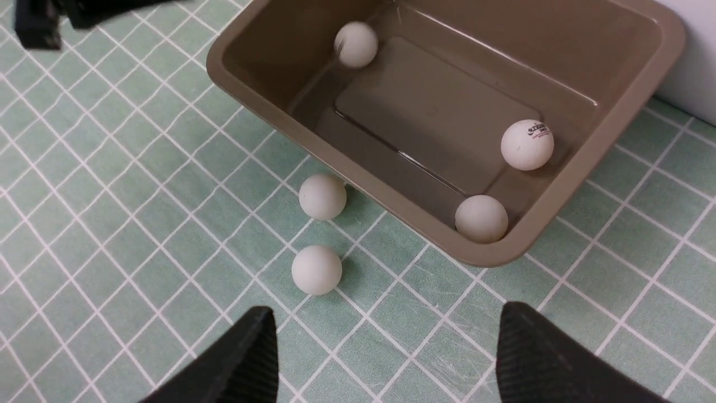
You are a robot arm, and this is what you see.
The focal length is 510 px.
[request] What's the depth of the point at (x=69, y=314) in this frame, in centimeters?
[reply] 46.5 centimeters
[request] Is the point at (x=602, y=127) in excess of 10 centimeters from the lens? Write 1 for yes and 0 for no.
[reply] 1
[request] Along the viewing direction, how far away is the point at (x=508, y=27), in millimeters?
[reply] 442 millimeters
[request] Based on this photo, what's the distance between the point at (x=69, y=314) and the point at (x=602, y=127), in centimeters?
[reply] 46.8 centimeters
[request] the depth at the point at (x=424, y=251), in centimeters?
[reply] 41.4 centimeters
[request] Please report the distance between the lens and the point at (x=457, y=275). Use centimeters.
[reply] 40.1 centimeters
